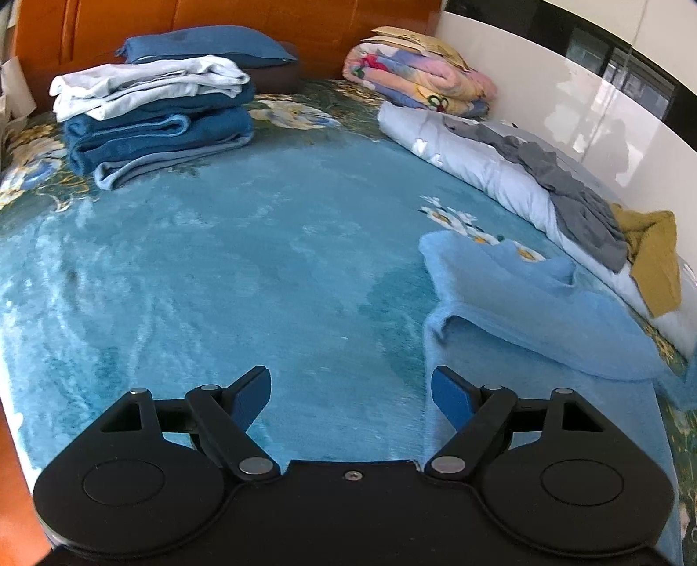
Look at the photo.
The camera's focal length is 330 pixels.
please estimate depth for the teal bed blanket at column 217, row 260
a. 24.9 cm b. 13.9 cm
a
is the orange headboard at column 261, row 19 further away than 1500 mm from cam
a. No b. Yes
a
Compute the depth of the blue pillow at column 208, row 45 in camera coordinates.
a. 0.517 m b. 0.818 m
a
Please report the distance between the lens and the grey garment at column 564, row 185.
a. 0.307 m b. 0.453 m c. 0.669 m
b
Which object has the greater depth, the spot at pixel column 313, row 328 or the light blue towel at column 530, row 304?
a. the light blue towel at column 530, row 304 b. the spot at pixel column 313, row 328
a
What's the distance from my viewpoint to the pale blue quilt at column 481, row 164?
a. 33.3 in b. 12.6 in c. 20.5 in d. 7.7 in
c
